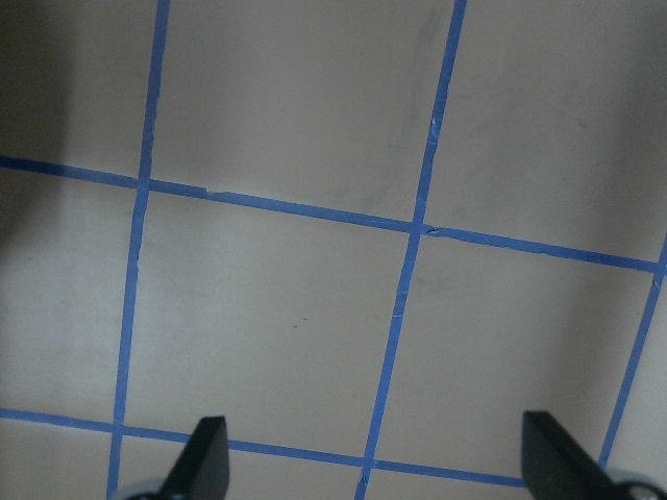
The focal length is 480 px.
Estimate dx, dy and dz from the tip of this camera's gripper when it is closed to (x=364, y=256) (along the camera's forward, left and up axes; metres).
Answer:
(0.294, -0.012, 0.051)

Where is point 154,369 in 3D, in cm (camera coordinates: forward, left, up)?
(46.5, 17.9, -11.9)

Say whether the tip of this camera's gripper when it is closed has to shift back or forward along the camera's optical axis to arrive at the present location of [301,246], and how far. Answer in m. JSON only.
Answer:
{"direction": "forward", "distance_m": 0.289}

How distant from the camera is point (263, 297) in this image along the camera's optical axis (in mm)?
456

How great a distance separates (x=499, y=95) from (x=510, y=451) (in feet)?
1.168

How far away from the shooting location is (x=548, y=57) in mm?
428

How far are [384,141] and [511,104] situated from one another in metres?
0.119

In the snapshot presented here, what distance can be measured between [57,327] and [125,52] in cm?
26.0

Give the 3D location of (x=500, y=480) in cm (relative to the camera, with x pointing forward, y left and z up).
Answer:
(50.4, -16.9, -24.6)

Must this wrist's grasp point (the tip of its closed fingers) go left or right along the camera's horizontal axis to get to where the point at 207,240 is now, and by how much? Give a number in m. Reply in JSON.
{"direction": "left", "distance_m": 0.132}

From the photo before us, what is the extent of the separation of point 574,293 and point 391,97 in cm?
25.9

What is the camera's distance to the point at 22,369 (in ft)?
1.509

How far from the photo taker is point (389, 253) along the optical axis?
454mm

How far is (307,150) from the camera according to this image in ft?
1.421

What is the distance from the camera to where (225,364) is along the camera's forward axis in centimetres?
46.7

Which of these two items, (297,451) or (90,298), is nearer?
(90,298)

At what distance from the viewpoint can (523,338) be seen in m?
0.475

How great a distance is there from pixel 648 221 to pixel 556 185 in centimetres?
10.0

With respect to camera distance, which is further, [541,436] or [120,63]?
[120,63]

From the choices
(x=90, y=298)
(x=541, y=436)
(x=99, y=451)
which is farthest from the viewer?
(x=99, y=451)

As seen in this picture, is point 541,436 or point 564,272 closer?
point 541,436

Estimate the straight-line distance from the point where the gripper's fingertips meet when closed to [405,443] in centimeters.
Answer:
36.4

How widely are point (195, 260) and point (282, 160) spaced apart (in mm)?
123

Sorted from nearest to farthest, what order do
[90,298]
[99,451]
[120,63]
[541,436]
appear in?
[541,436]
[120,63]
[90,298]
[99,451]

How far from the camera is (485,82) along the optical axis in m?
0.430

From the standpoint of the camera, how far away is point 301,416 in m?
0.480

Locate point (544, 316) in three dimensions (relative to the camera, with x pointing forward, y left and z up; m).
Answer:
(0.472, -0.201, -0.068)
